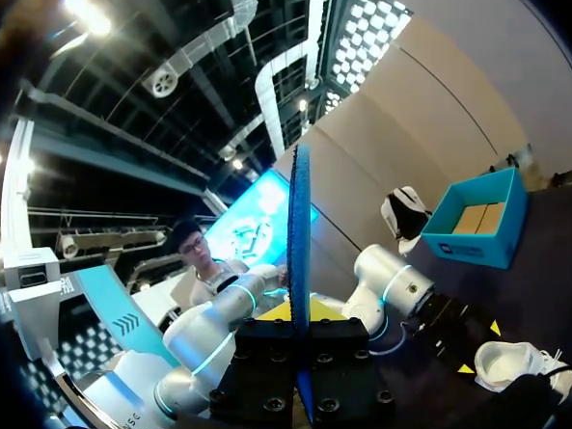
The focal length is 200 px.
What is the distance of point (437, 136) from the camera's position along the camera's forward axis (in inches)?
67.53

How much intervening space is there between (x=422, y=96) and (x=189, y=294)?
3661mm

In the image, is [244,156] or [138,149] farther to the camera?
[244,156]

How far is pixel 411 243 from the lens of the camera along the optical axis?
5.101 ft

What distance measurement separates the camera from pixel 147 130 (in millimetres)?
3645

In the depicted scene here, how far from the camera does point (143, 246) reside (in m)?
5.400

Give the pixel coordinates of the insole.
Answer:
(299,229)

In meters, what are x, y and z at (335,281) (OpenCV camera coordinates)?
(0.502, 0.686, 1.975)

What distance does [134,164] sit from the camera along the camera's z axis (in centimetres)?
388.2

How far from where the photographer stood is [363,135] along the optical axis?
1993 millimetres

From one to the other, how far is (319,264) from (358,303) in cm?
166.2

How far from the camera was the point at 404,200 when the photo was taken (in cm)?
159.6

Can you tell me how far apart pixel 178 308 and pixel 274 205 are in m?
2.021

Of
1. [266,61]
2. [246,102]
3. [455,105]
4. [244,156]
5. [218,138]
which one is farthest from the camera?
[244,156]

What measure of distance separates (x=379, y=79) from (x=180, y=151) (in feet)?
17.129

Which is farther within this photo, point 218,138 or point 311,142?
point 218,138

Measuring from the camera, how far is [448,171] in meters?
1.881

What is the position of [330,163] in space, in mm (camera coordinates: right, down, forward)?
(452, -533, 2025)

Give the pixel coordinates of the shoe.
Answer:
(511, 361)
